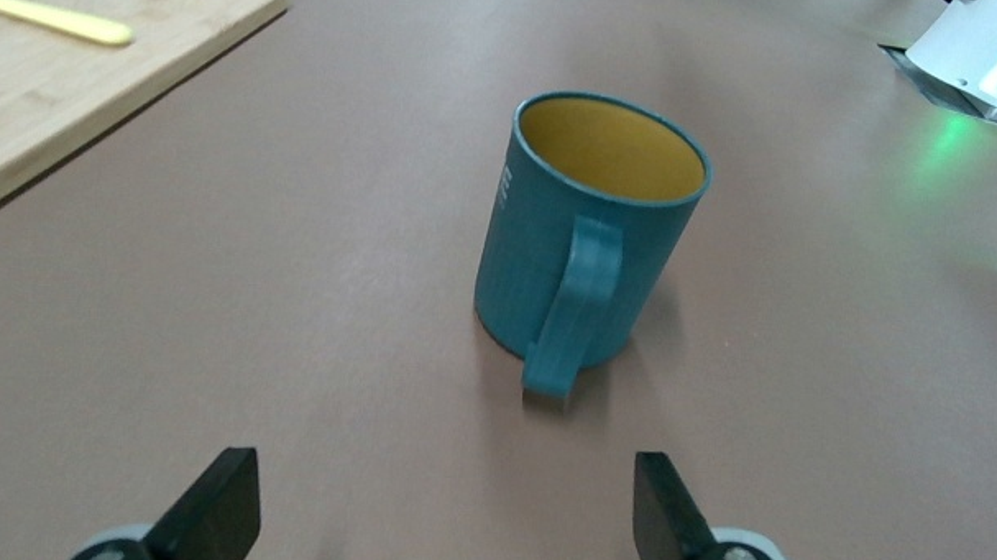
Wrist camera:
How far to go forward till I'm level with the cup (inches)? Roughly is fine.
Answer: 2 inches
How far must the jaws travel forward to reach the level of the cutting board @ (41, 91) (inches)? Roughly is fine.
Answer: 7 inches
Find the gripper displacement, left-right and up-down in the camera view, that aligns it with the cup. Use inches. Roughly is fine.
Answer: right: 2 inches; up: 2 inches
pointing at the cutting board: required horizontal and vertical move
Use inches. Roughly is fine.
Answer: left: 9 inches; up: 5 inches
